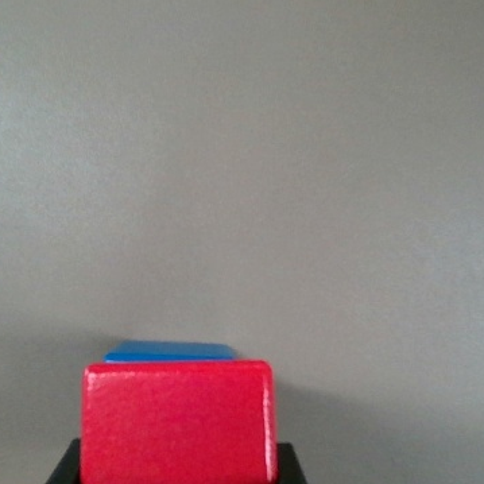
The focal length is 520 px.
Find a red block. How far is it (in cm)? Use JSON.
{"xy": [178, 434], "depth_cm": 14.2}
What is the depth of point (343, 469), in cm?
23.9
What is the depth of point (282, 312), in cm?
23.8
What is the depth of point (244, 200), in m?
0.24
